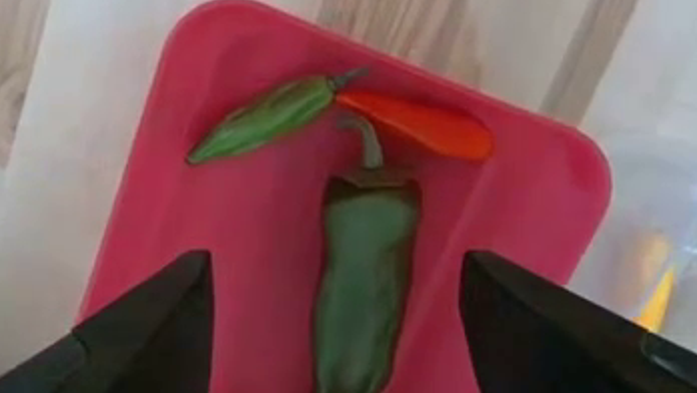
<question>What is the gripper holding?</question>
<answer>Nothing</answer>
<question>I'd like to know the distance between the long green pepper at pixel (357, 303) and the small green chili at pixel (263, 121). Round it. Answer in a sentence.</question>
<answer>Measured point to point, the long green pepper at pixel (357, 303) and the small green chili at pixel (263, 121) are 7 centimeters apart.</answer>
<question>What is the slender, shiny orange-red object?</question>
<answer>A chili pepper</answer>
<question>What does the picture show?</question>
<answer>A gripper is above a reddish-pink tray holding peppers on a wooden surface.</answer>
